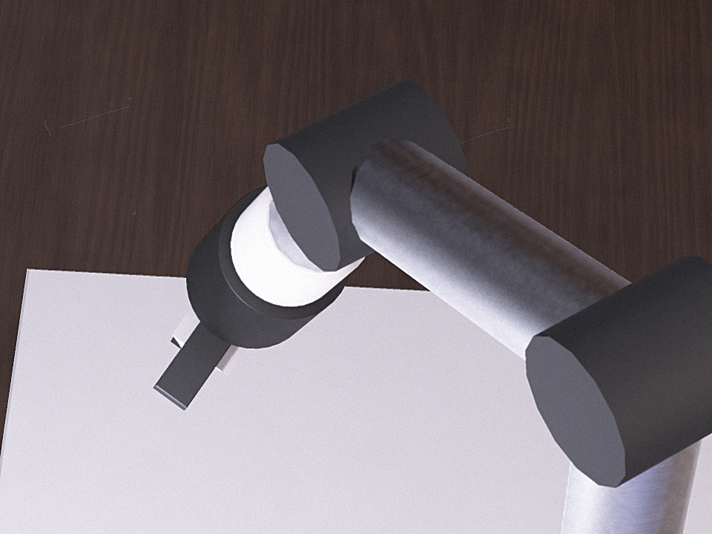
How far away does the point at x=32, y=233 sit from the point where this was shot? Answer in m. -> 2.62 m
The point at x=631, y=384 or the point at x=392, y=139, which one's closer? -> the point at x=631, y=384
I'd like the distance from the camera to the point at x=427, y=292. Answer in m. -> 1.67 m
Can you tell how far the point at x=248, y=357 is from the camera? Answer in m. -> 1.64 m
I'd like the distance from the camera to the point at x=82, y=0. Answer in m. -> 2.80 m
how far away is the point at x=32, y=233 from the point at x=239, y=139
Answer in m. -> 0.24 m
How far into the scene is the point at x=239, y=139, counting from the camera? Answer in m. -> 2.70 m
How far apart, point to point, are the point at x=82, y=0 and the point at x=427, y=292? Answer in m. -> 1.21 m
